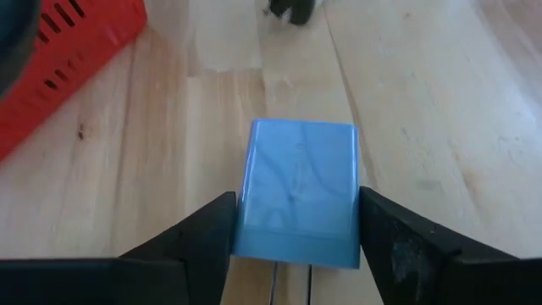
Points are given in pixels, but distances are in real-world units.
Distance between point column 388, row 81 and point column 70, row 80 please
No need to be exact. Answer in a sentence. The straight-line distance between point column 388, row 81 and point column 70, row 80 is 17cm.
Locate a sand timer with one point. I can't see the sand timer here.
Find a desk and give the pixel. column 423, row 110
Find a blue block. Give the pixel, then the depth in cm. column 296, row 191, 10cm
